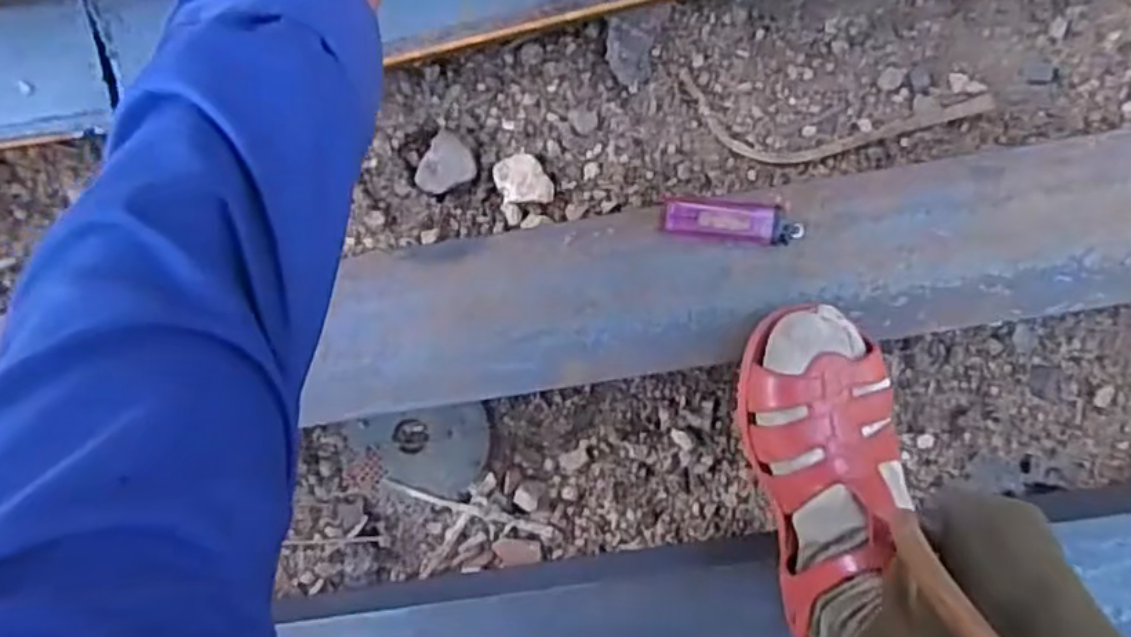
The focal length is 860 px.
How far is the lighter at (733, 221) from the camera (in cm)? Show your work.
Edges: (662, 215), (804, 228)
True size ≈ 8.3 cm
Size in the image = √((804 − 662)² + (228 − 215)²) = 143 px
Distance from the camera = focal length × true size / size in the image = 860 × 8.3 / 143 = 49.9 cm
